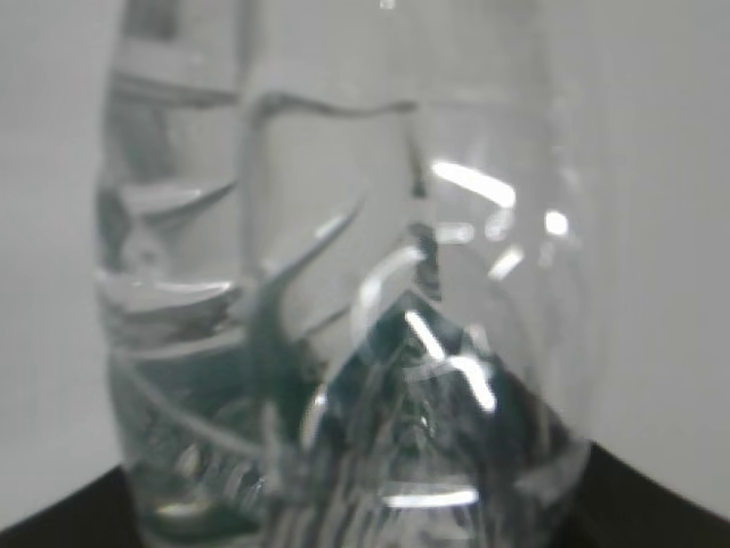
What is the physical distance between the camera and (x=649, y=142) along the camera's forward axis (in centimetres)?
33.4

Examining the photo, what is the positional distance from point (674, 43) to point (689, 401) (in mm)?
210

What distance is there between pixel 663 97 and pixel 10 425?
38.3cm

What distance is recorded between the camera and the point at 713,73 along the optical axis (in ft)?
1.086

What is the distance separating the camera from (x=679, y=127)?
0.331m

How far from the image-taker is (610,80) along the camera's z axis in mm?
346

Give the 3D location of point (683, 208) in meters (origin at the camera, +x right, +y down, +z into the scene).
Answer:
(0.180, -0.026, 0.322)

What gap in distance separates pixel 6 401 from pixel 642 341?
31.5 cm

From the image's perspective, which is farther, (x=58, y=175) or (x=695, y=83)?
(x=695, y=83)

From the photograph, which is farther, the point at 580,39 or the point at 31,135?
the point at 580,39

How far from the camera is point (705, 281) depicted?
0.311m

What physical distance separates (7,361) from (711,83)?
394 mm

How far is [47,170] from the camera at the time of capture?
25.8cm

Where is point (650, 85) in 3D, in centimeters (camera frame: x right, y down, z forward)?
(17.1, -10.1, 34.0)

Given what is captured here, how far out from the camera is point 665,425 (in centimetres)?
30.3

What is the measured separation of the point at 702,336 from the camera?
1.005ft

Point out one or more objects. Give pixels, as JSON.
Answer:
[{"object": "ribbed bottle", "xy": [342, 285]}]
